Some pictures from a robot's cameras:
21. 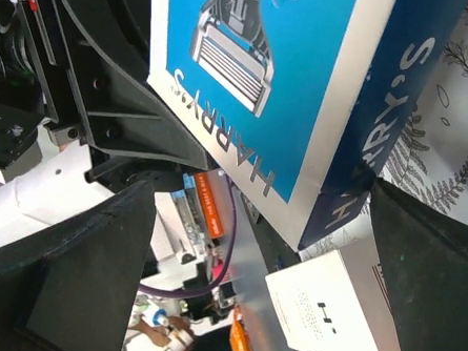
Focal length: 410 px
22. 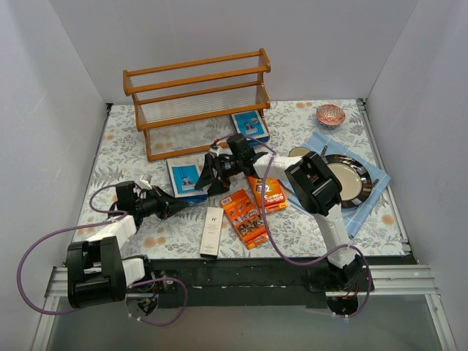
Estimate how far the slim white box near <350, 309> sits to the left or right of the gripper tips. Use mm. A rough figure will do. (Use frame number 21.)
Right: 39 millimetres.

